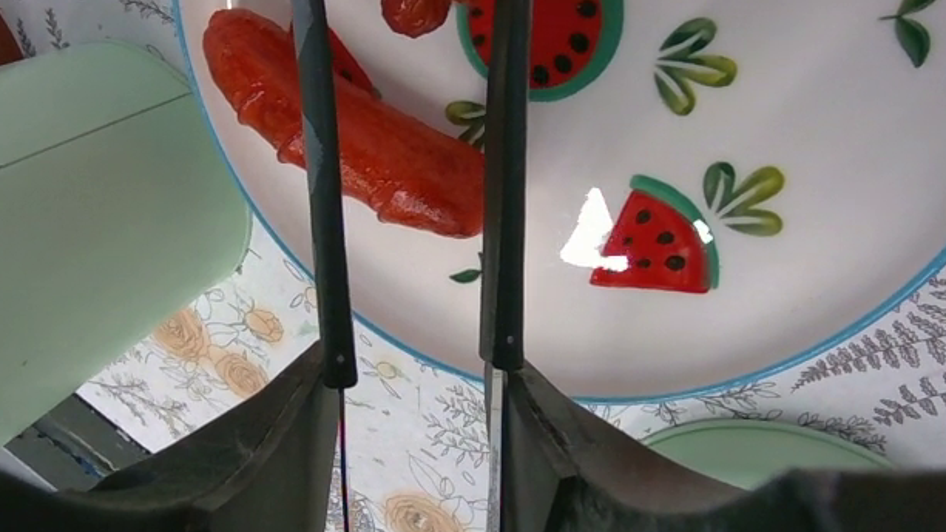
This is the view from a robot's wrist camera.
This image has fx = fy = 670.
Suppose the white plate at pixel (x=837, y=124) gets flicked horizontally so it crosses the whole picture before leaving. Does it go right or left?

left

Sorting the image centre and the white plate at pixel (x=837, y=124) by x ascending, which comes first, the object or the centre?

the centre

